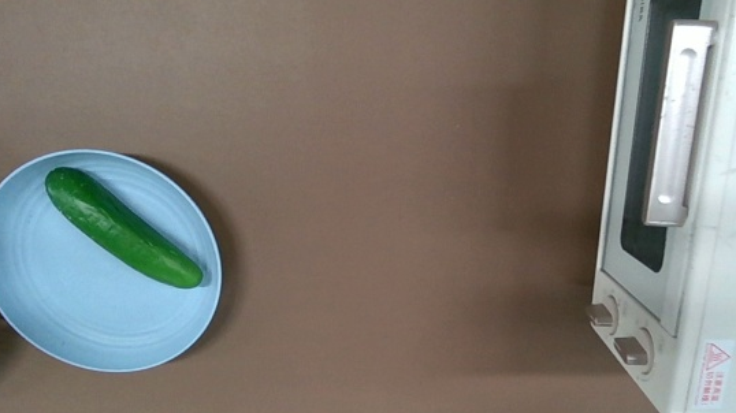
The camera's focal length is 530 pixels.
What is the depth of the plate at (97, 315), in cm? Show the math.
Physical span ≈ 22.3 cm
Edge pixels: (107, 152), (107, 371)
Apparent span = 371 - 152 = 219 px
Distance from the camera = focal length · physical span / apparent span = 530 · 22.3 / 219 = 54.0 cm
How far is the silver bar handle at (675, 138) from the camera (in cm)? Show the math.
Physical span ≈ 13.3 cm
Edge pixels: (662, 226), (694, 20)
Apparent span = √((694 - 662)² + (226 - 20)²) = 208 px
Distance from the camera = focal length · physical span / apparent span = 530 · 13.3 / 208 = 33.9 cm
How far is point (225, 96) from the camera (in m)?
0.497
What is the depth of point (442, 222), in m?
0.543
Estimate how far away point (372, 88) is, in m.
0.504
